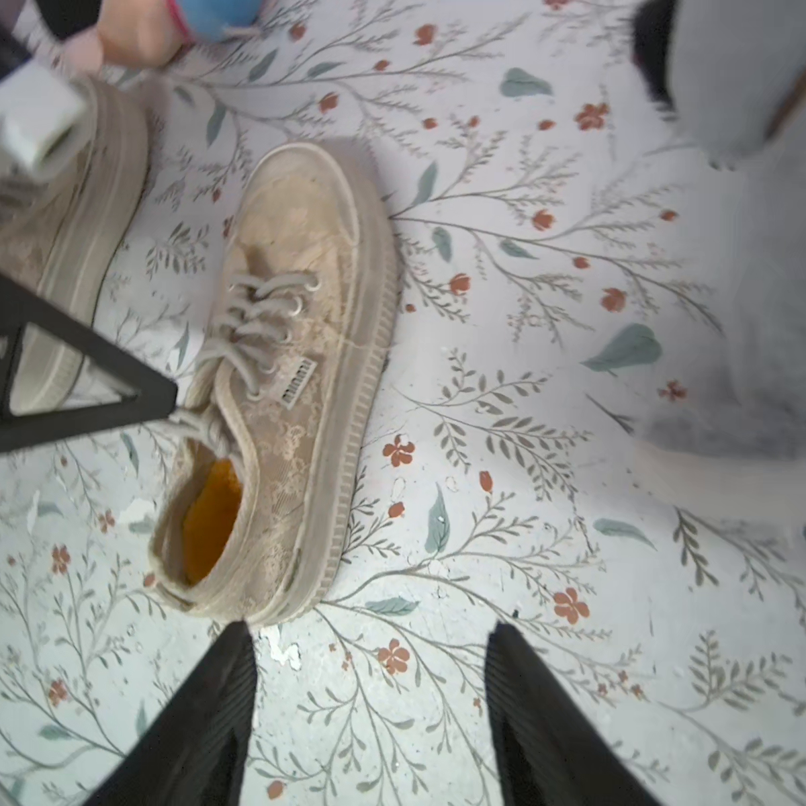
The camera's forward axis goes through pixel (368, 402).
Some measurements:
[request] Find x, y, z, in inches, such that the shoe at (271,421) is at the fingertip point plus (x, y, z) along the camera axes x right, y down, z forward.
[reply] (-1.8, -1.6, 4.3)
